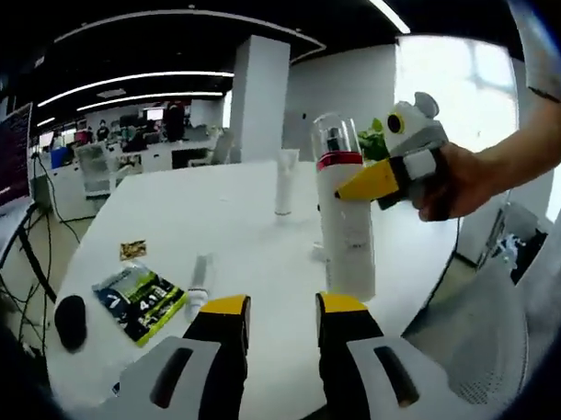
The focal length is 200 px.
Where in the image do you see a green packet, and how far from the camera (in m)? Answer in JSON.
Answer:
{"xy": [139, 298], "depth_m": 0.213}

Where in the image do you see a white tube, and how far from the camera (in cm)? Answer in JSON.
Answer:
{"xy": [286, 181], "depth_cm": 43.7}

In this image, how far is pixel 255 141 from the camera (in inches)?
114.26

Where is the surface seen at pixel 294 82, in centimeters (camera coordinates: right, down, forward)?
(28.3, -265.1, 342.4)

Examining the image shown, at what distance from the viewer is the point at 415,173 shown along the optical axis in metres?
0.131

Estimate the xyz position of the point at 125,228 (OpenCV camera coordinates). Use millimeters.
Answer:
(-396, 49, 381)

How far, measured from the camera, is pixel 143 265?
0.284m

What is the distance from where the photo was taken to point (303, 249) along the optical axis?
0.397m

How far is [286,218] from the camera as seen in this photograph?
0.477 m

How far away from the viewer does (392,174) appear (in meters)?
0.131

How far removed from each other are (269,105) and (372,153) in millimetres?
2358

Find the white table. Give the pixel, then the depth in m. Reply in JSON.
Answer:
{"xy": [171, 215], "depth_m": 0.476}

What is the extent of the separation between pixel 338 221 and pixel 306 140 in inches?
140.00

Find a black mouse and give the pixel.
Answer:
(69, 316)

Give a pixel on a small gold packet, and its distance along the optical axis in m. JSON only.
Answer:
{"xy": [132, 250], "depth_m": 0.313}

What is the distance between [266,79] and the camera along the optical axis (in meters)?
2.573

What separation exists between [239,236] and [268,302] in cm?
19.2

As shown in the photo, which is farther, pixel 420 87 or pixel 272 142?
pixel 272 142

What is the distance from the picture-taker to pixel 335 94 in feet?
8.988

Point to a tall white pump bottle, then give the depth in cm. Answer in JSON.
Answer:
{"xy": [347, 232], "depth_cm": 14.3}

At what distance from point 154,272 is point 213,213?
261 millimetres

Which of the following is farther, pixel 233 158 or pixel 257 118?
pixel 233 158

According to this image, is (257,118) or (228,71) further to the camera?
(228,71)
